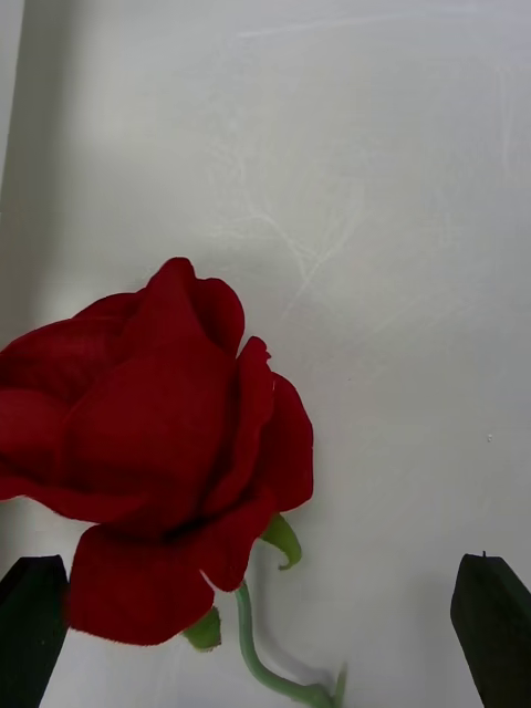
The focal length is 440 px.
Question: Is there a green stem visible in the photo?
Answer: Yes, a green stem is visible below the flower.

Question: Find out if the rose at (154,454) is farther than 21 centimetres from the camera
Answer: no

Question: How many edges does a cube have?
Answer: Twelve edges

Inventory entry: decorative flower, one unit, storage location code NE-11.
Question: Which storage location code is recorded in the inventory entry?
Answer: NE-11

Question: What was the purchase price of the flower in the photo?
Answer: The photo cannot show this.

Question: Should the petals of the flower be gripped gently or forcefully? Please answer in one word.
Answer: Gently

